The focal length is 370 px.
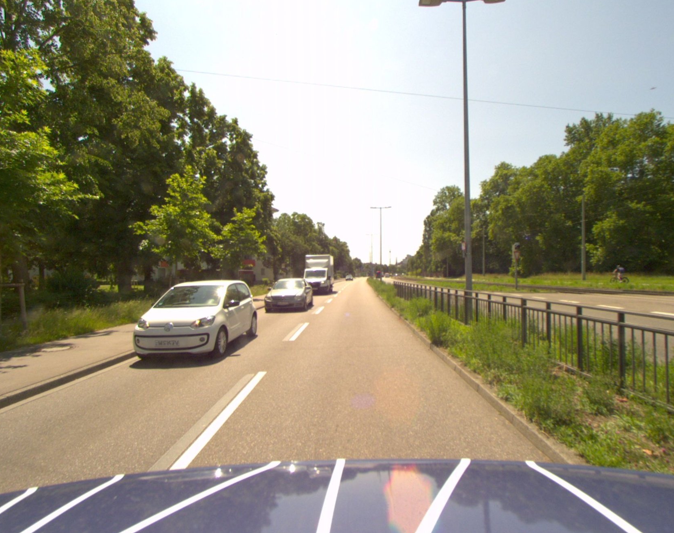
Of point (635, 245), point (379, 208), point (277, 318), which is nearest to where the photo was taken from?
point (277, 318)

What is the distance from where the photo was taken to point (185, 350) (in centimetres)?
651

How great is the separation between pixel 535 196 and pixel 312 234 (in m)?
37.5

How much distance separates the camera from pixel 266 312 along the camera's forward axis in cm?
1601

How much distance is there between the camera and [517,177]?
69.0 metres

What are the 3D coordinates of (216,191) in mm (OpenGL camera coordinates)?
(-11478, 7038, -35411)

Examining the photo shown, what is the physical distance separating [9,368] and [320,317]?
918cm

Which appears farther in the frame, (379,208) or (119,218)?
(379,208)

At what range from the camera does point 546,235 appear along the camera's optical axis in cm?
5752

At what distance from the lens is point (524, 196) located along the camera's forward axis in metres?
62.6

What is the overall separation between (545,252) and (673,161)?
1949 cm

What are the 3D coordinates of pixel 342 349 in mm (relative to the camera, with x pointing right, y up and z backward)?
(125, -1846, -8083)

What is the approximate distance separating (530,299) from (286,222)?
43.1m

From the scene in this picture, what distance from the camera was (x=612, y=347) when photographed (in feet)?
13.6

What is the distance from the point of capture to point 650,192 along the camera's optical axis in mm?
49599

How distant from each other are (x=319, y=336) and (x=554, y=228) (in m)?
58.4

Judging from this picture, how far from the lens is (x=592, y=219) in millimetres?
54792

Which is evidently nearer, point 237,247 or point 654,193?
point 237,247

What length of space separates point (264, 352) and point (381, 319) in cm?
601

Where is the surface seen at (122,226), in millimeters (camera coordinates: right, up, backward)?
(-11554, 2094, -20065)

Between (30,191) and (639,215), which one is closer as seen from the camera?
(30,191)

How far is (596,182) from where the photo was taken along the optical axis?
52.0 meters

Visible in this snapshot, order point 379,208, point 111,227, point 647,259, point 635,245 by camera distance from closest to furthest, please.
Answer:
1. point 111,227
2. point 379,208
3. point 647,259
4. point 635,245
